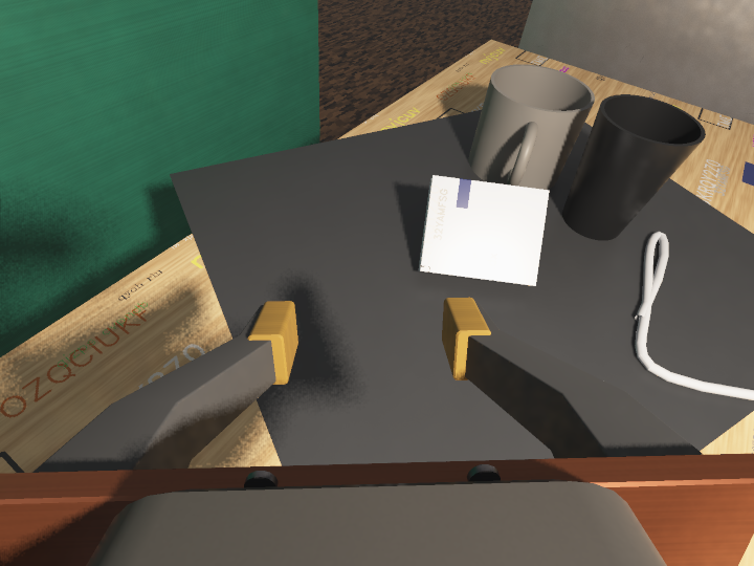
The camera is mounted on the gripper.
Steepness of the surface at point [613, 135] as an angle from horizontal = 84°
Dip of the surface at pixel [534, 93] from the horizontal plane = 90°
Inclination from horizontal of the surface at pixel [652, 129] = 83°
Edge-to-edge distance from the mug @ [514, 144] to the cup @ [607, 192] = 16 millimeters
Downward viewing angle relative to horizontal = 49°
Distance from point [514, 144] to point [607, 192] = 87 millimeters
